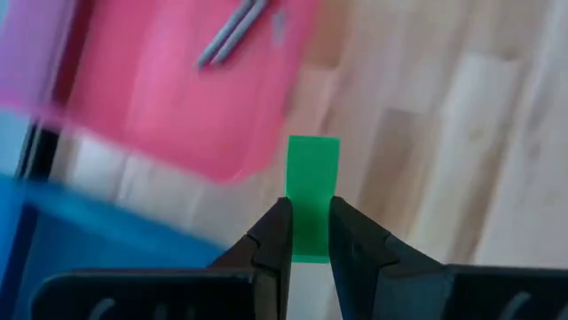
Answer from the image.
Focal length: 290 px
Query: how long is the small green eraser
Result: The estimated length of the small green eraser is 44 millimetres.
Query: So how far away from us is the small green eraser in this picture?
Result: The small green eraser is at a depth of 99 millimetres.
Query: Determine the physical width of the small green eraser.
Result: The real width of the small green eraser is roughly 15 millimetres.
